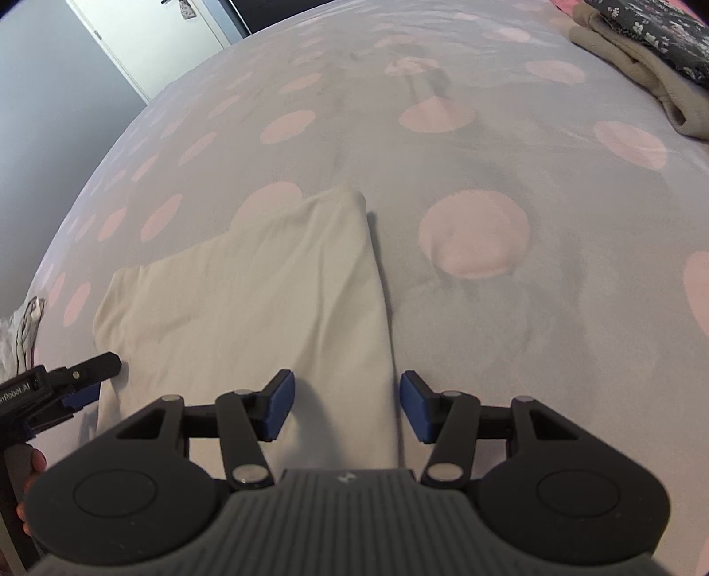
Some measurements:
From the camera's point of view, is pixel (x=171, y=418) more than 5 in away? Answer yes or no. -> No.
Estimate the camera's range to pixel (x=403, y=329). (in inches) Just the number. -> 7.0
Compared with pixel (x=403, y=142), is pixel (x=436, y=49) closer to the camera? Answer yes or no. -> No.
